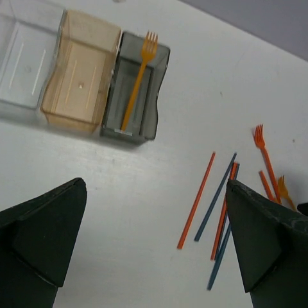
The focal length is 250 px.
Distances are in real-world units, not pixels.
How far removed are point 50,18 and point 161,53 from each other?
0.635 ft

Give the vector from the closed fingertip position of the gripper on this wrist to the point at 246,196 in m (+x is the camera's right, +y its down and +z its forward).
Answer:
(0.040, 0.000, -0.040)

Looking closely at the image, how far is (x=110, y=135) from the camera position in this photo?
395 millimetres

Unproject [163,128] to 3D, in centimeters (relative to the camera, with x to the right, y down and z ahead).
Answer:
(1.8, -4.6, 45.6)

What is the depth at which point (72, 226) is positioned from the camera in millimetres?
130

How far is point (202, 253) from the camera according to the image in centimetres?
44.2

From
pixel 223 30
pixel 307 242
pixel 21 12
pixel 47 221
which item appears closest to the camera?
pixel 307 242

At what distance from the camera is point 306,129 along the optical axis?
1.873 feet

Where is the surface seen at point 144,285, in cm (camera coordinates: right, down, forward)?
(-1.6, 21.1, 40.2)

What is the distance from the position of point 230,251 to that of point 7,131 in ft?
1.394

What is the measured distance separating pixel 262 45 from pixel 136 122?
1.182 ft

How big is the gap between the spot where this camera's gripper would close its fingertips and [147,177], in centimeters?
28.4

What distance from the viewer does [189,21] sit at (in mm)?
511

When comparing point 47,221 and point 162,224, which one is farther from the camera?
point 162,224

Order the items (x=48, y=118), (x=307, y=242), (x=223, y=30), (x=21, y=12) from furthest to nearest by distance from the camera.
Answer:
(x=223, y=30), (x=21, y=12), (x=48, y=118), (x=307, y=242)

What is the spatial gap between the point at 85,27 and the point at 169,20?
0.178m

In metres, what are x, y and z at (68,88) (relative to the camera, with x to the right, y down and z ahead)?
(-0.138, -0.105, 0.413)

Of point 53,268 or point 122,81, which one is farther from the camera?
point 122,81

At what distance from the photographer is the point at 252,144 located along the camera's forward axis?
0.515m

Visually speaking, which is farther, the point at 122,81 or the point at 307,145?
the point at 307,145

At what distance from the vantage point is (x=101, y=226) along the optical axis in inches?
15.59

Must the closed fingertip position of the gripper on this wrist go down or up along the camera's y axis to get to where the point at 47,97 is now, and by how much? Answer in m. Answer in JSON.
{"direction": "up", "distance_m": 0.100}

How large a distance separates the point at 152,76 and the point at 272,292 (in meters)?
0.419

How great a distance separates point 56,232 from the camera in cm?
11.0

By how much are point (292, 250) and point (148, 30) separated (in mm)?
486

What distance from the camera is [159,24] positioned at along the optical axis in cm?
48.7

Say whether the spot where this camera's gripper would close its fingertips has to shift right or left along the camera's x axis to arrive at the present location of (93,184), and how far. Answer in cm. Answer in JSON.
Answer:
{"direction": "left", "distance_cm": 9.5}
